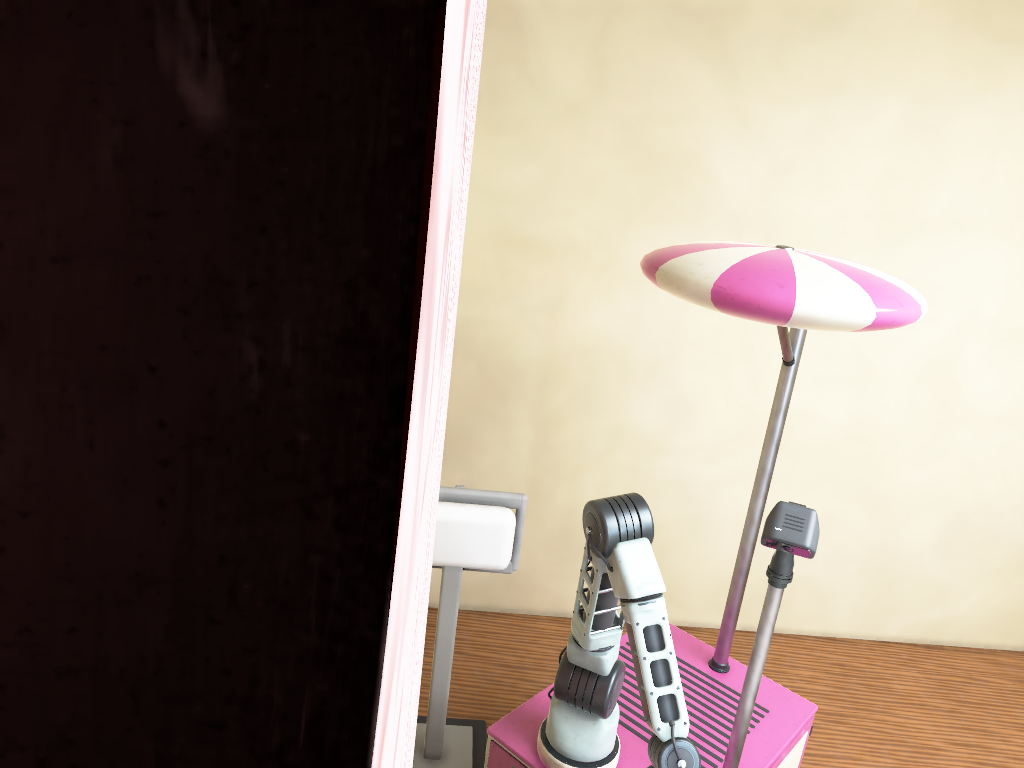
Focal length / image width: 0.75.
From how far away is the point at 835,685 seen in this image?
3139mm

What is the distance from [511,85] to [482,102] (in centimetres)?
11.5

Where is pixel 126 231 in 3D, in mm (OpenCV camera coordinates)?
(-76, -30, 152)

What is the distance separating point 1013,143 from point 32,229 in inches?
134.48

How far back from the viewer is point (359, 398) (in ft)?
1.885

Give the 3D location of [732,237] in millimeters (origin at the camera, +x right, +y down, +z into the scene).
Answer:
(821, -546, 2885)

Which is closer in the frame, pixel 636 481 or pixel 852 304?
pixel 852 304

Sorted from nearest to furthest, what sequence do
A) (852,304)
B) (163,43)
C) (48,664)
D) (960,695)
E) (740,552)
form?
(48,664), (163,43), (852,304), (740,552), (960,695)

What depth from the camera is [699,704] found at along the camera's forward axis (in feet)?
6.576

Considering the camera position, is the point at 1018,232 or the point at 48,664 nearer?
the point at 48,664

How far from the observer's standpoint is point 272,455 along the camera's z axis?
30.1 centimetres

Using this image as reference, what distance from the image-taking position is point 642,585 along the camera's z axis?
1395 millimetres

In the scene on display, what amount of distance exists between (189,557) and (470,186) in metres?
2.684

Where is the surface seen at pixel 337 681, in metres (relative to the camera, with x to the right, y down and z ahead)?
(-0.138, 0.236, 0.614)

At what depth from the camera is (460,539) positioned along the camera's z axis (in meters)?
2.227

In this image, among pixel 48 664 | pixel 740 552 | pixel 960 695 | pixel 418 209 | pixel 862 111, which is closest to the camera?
pixel 48 664

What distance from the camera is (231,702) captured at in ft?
0.899

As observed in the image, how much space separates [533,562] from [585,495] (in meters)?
0.374

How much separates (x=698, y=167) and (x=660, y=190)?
156 mm

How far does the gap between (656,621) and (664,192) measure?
1.846 metres

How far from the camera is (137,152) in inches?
6.04

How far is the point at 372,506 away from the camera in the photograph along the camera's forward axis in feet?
2.559
